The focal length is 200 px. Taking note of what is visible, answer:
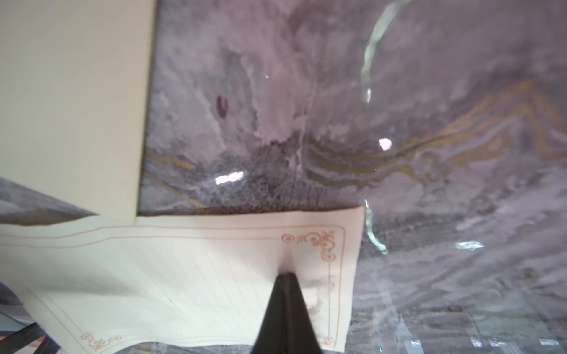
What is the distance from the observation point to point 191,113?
51 mm

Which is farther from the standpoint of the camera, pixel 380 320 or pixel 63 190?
pixel 380 320

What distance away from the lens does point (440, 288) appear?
9.1 cm

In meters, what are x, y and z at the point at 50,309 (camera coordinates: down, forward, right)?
(0.089, 0.139, -0.164)

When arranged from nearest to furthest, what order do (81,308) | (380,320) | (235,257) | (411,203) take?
(411,203) < (235,257) < (380,320) < (81,308)

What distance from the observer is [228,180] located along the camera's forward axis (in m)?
0.06

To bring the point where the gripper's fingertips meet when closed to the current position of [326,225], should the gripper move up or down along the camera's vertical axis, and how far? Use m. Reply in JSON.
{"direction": "up", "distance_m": 0.033}

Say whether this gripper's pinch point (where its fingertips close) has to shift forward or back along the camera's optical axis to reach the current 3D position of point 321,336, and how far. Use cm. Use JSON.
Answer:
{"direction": "forward", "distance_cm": 4.3}

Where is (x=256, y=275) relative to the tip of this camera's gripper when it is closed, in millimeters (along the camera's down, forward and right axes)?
(-5, 0, -14)

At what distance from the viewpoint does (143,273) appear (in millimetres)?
102

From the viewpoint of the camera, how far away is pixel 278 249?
0.268ft

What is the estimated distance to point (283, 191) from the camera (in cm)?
6.4

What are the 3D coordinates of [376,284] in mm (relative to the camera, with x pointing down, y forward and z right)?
(48, 93, 44)

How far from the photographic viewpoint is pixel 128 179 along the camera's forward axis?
6.5 cm

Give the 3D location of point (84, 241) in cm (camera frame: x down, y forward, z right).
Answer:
(2.8, 8.8, -8.9)

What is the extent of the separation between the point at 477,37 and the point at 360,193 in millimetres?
41

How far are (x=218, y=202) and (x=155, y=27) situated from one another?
0.155ft

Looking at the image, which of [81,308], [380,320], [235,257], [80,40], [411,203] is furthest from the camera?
[81,308]

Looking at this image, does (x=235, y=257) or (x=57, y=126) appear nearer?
(x=57, y=126)

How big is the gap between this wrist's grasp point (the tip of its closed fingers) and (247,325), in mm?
67

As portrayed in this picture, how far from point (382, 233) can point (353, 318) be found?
7.5 cm

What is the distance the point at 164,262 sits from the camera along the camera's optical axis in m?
0.10

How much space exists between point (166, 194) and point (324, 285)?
79 millimetres

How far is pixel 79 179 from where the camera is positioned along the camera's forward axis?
67 millimetres

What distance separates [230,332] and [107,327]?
0.10m

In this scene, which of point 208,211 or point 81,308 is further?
point 81,308

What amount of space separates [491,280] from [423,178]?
6.8cm
